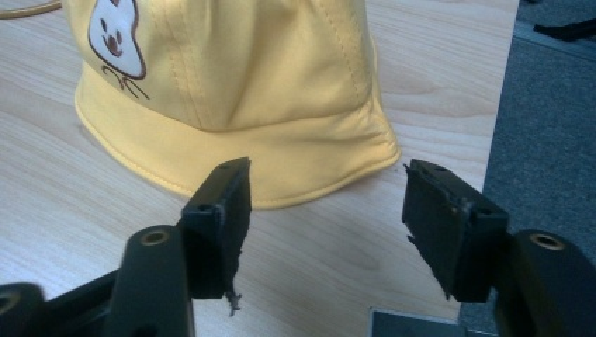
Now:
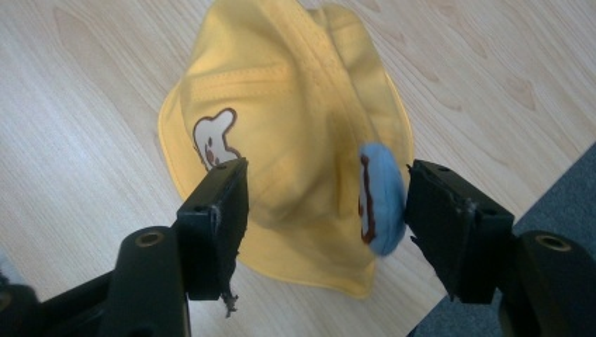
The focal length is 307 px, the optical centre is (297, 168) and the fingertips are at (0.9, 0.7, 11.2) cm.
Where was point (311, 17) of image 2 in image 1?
out of view
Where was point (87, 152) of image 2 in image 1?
[1, 176]
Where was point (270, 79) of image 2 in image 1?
out of view
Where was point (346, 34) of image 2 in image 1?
out of view
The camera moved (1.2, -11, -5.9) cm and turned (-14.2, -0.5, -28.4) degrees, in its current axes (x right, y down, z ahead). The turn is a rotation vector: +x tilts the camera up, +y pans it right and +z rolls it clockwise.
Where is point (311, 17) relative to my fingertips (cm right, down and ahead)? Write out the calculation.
Match in image 1: out of view, so can't triangulate
Depth by eye: about 12.5 cm
Right of the camera = (x - centre x) * depth / focal length = (311 - 297) * 12.5 / 307 = 0.6 cm
Down from the camera = (y - centre y) * depth / focal length = (17 - 168) * 12.5 / 307 = -6.1 cm
From the fingertips = (right, down, depth) - fingertips = (0.6, -6.1, 12.5) - (0.9, 0.7, 11.2) = (-0.3, -6.8, 1.3) cm
If I closed now, would that point be between the fingertips? no
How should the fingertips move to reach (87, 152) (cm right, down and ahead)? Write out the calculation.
Match in image 1: (1, 176)
Lens distortion: small
Corrected for the turn = (1, 176) rotated by (14.2, 0.5, 28.4) degrees = (34, -53)
Disparity in y = -53 - 152 = -205 px
Pixels from centre = -53 - 168 = -221 px
Depth = (focal length * move down - pixels from centre * move ahead) / disparity = (307 * (-11) - (-221) * (-5.9)) / (-205) = (-3377 - 1303.9) / (-205) = -4680.9 / (-205) = 22.8 cm
Right of the camera: about -15.8 cm
Down from the camera: about -1.2 cm
From the fingertips = (right, down, depth) - fingertips = (-15.8, -1.2, 22.8) - (0.9, 0.7, 11.2) = (-16.7, -1.9, 11.6) cm
If I closed now, would that point be between the fingertips? no
